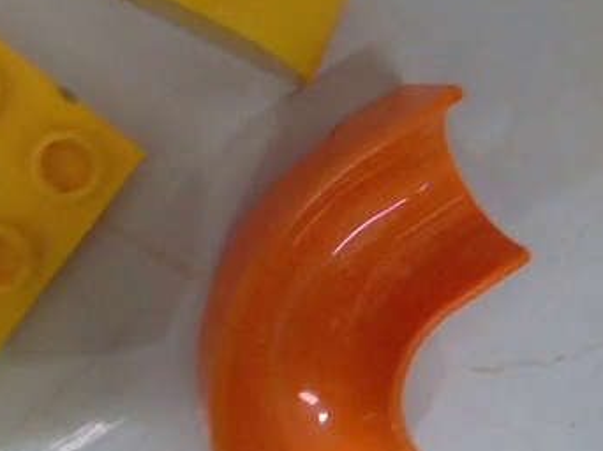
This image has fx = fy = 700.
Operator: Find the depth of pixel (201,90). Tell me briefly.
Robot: From the lens, pixel (201,90) is about 0.110 m away.
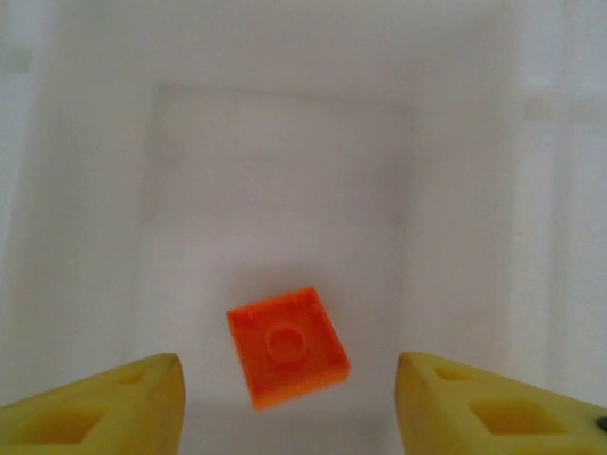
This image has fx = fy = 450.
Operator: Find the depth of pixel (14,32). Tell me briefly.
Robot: From the lens, pixel (14,32) is about 0.095 m away.
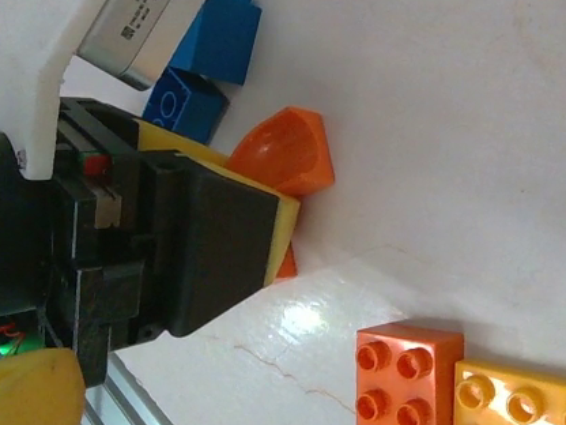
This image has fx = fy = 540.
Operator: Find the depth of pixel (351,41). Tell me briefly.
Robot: From the lens, pixel (351,41) is about 0.216 m away.
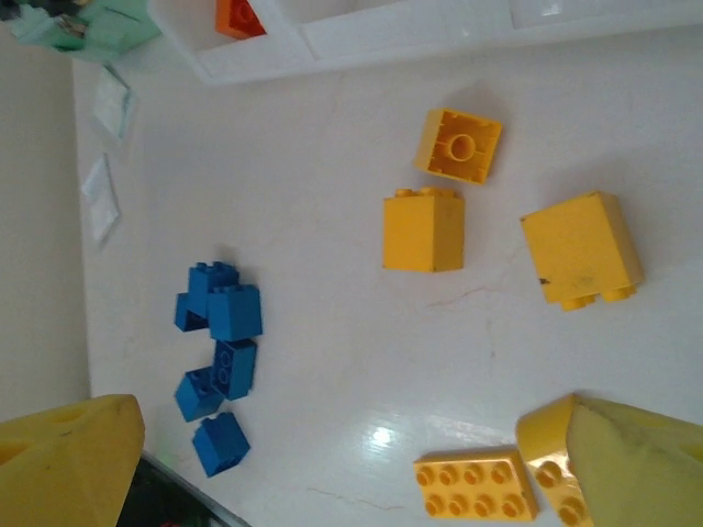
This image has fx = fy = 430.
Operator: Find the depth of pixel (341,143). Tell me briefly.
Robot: From the lens, pixel (341,143) is about 0.291 m away.
